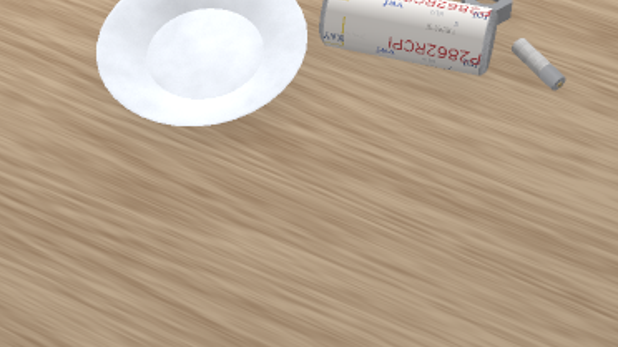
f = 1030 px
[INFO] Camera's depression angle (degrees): 57
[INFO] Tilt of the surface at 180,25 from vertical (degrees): 89
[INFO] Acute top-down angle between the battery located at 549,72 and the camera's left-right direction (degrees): 56
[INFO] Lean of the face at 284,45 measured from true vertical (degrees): 66
